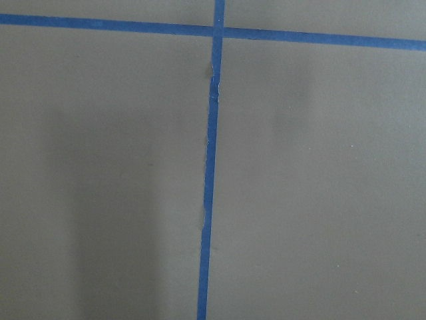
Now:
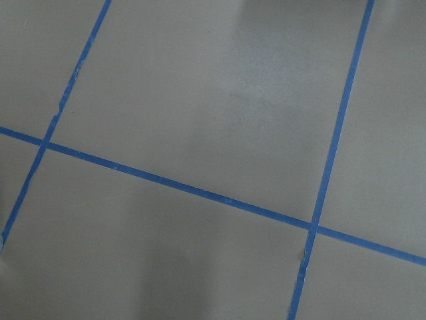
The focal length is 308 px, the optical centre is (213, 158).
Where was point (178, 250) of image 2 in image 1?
[51, 104]
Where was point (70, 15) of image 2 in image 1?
out of view
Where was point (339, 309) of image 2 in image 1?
[266, 125]
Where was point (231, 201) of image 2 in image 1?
[102, 22]
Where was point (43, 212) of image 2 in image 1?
out of view
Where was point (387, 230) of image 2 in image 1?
[313, 11]
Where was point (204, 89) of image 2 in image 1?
out of view
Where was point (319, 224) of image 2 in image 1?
[225, 25]
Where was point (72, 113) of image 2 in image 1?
out of view
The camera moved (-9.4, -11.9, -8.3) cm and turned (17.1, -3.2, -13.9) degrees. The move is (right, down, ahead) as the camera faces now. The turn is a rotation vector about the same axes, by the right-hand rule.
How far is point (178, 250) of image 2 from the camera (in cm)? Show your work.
In image 1: (51, 104)
Lens distortion: small
Without the rotation = (51, 104) rotated by (-17.1, 3.2, 13.9) degrees = (82, 162)
Disparity in x = 82 - 178 = -96 px
Pixels from centre = 82 - 213 = -131 px
Depth = (focal length × move right - pixels from centre × move ahead) / disparity = (308 × (-9.4) - (-131) × (-8.3)) / (-96) = (-2895.2 - 1087.3) / (-96) = -3982.5 / (-96) = 41.5 cm
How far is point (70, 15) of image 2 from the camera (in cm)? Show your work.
In image 1: out of view, so can't triangulate
Depth by eye ≈ 49.1 cm
